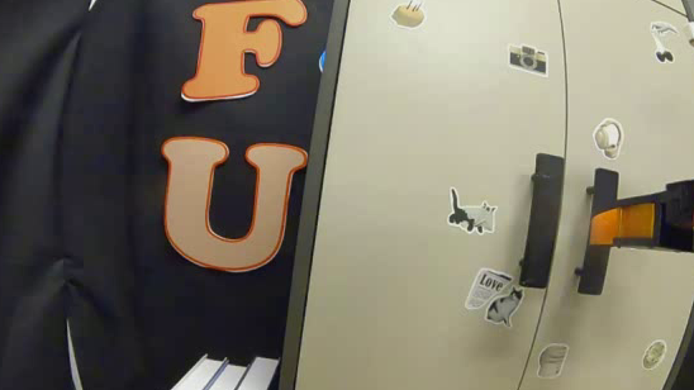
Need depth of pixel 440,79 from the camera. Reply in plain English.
The camera is 40.5 cm from pixel 440,79.
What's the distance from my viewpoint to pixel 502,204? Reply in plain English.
39.7 cm.
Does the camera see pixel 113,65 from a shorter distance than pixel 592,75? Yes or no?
no
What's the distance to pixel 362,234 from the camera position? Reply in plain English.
Its depth is about 39.6 cm.
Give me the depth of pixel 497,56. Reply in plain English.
About 40.7 cm.
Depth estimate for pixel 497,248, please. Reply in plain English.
39.4 cm or so.
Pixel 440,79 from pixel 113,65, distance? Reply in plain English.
Approximately 81.9 cm.
